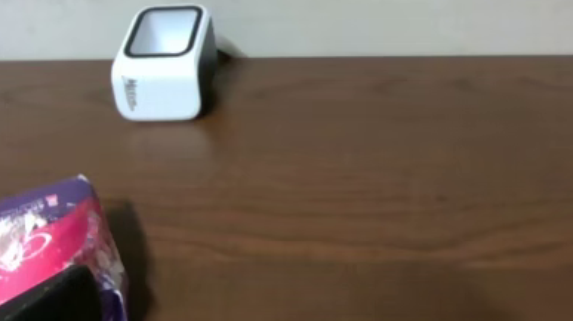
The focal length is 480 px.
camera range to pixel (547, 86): 49.0 cm
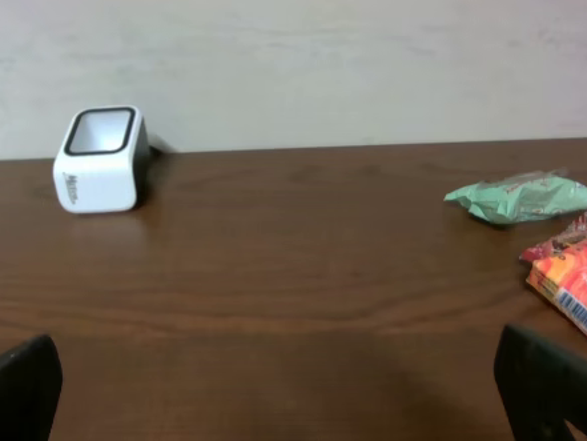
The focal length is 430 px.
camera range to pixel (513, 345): 9.3 cm
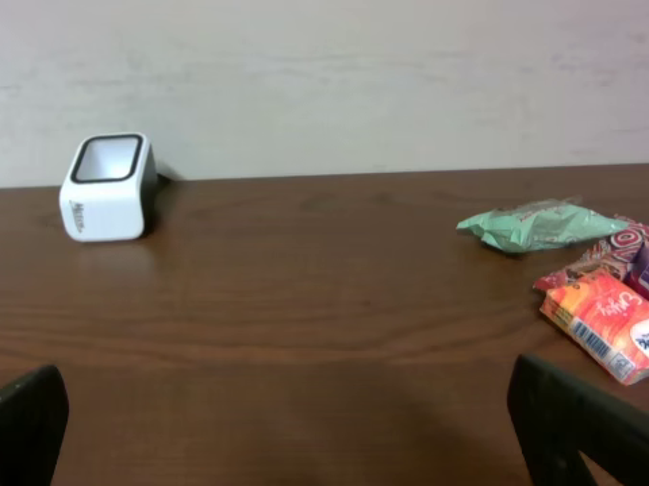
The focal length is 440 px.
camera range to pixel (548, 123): 59.9 cm
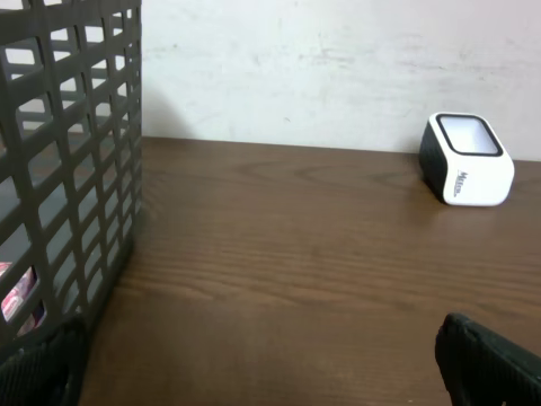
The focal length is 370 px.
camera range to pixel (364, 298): 33.6 cm
